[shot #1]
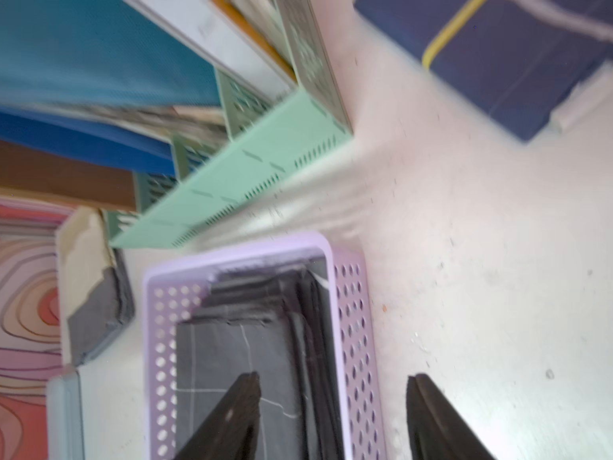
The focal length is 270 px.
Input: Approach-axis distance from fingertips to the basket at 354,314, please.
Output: Projected onto the approach axis, the distance from the fingertips to the basket at 354,314 comes to 4.6 inches.
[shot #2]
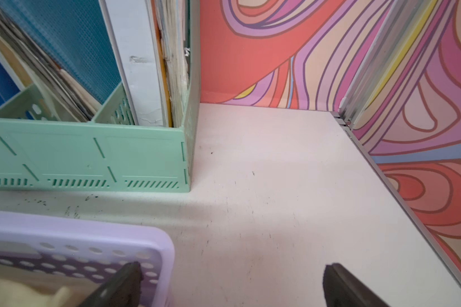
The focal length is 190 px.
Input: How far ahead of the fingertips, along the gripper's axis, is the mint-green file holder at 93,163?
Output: The approach depth from the fingertips to the mint-green file holder at 93,163 is about 4.6 inches.
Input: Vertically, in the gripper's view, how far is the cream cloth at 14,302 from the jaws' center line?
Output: In the wrist camera image, the vertical offset of the cream cloth at 14,302 from the gripper's pointing line is 0.3 inches down.
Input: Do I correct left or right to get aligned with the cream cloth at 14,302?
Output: For alignment with the cream cloth at 14,302, the direction of travel is left.
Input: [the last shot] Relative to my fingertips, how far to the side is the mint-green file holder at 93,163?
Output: Lining my fingers up with the mint-green file holder at 93,163 takes a sideways move of 6.2 inches to the left.
